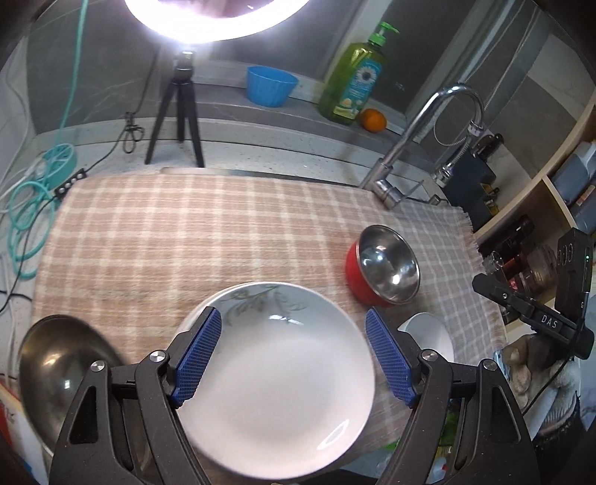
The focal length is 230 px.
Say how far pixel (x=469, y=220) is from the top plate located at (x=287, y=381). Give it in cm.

63.1

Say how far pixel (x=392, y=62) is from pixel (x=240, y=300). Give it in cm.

71.4

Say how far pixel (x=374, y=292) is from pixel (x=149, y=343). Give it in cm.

24.7

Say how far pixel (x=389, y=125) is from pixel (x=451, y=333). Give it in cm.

60.3

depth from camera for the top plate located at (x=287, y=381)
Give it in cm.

19.6

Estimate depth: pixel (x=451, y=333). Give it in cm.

33.0

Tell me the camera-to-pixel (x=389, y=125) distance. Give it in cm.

59.8

